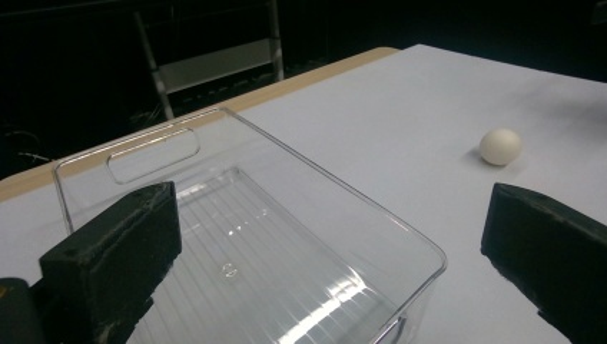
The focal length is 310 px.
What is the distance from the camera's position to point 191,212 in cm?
31.6

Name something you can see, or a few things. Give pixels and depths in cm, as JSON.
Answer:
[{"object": "ball", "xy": [498, 148], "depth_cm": 33.0}]

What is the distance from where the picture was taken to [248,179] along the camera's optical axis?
1.161 ft

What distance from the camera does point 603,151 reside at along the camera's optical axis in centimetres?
36.7

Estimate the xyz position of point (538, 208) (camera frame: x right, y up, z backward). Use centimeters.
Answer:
(4.9, -0.8, -6.4)

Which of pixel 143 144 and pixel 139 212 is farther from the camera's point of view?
pixel 143 144

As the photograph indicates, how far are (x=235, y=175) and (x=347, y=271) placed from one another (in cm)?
17.4

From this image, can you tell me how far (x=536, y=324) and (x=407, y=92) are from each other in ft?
1.278

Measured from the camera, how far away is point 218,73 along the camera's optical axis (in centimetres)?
193.2

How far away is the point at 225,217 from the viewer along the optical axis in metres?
0.309

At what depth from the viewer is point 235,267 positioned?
0.858 feet

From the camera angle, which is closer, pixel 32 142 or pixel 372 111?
pixel 372 111

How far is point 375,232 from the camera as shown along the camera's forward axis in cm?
21.1

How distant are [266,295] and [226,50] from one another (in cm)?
191.2

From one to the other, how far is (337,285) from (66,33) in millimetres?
1382

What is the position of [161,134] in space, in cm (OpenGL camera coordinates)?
(-13.6, 3.6, -29.5)

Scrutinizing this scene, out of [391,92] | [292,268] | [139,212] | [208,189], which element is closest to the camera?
[139,212]

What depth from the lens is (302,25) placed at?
252.3cm
